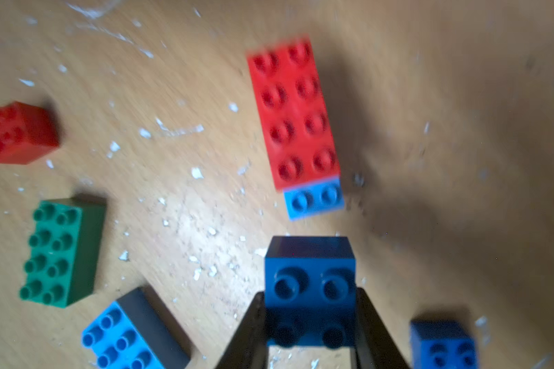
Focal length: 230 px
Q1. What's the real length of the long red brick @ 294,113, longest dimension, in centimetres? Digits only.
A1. 6.2

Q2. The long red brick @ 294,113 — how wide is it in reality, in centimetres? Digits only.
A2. 3.1

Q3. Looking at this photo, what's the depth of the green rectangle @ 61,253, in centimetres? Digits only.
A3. 15.9

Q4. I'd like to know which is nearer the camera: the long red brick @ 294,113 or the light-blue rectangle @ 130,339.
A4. long red brick

